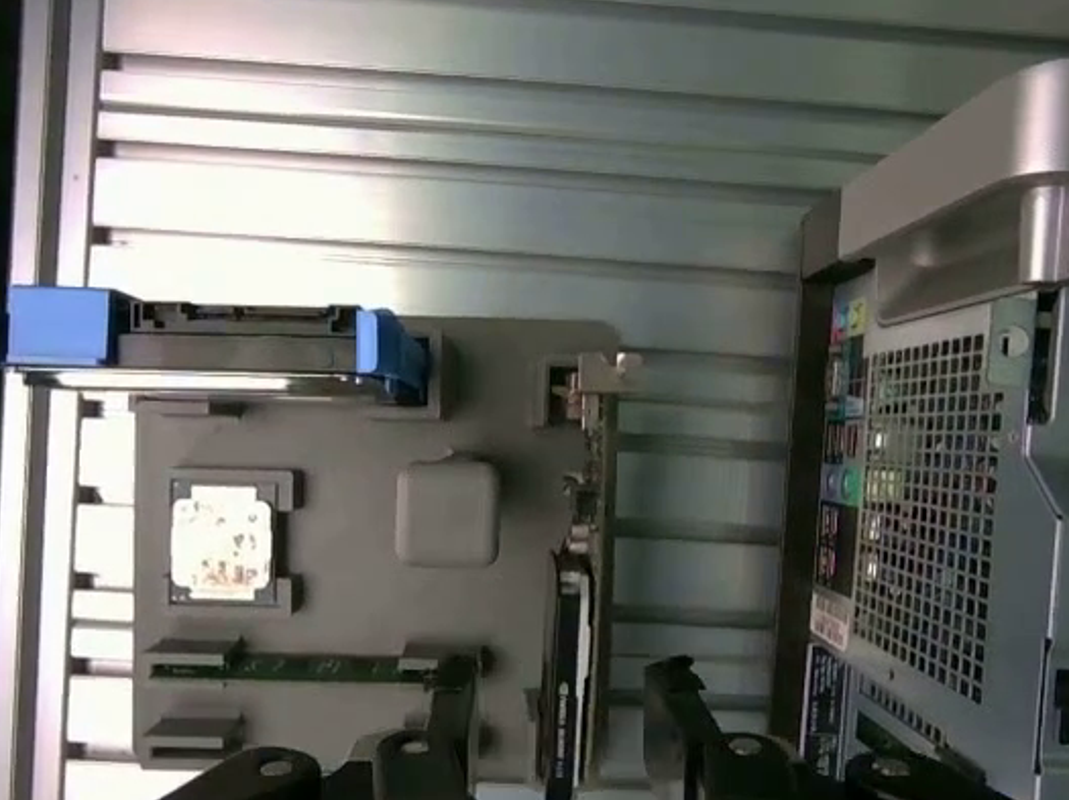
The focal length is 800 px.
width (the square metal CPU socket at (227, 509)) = 5 cm
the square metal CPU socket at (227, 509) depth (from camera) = 35 cm
